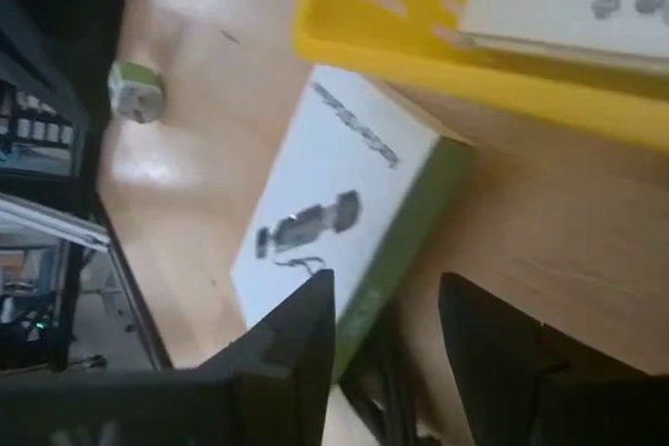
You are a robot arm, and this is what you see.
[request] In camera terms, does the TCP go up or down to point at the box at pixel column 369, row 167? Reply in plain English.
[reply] The gripper, to aim squarely at the box at pixel column 369, row 167, must move in the image up.
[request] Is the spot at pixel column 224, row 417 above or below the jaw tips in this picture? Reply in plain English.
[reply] The spot at pixel column 224, row 417 appears below the jaw tips in the picture.
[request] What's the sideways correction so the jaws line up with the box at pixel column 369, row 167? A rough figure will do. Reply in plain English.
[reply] The side-to-side move that centers the gripper on the box at pixel column 369, row 167 is 1 cm to the left.
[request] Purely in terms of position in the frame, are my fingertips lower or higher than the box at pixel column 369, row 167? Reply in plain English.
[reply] In the frame, the fingertips appear lower than the box at pixel column 369, row 167.
